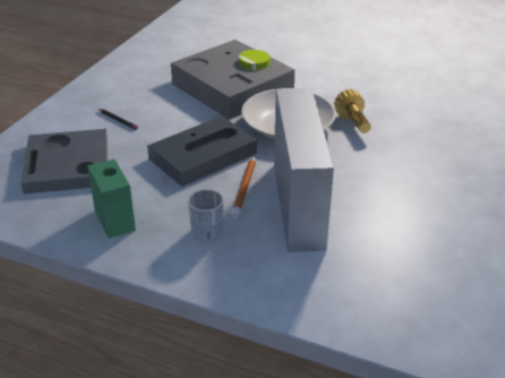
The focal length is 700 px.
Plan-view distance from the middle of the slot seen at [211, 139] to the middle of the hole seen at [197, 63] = 8.5 inches
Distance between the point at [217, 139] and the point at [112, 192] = 9.7 inches
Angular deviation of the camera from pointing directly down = 53 deg
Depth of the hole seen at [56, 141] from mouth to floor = 0.4 inches
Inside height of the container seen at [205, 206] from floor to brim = 2.0 inches
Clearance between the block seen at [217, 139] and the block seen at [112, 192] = 3.4 inches
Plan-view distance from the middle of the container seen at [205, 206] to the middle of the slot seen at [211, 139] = 7.2 inches
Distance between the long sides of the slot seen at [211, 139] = 1.0 inches
